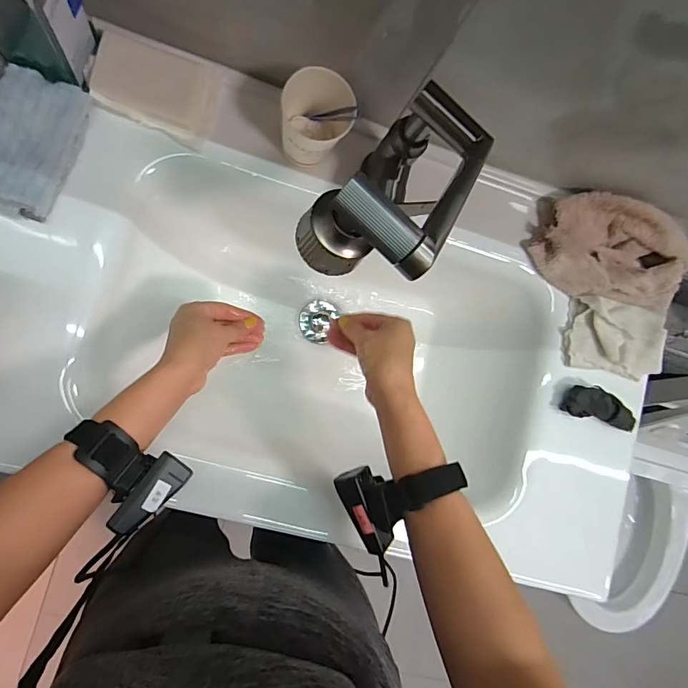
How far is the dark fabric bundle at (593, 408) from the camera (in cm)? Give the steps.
Endpoints: (561, 396), (635, 418)
Real size: about 9.3 cm
Size in pixels = sqrt((635 - 561)^2 + (418 - 396)^2) = 77 px
Focal length: about 440 px
Distance from the camera = focal length * real size / size in pixels = 440 * 9.3 / 77 = 53.1 cm
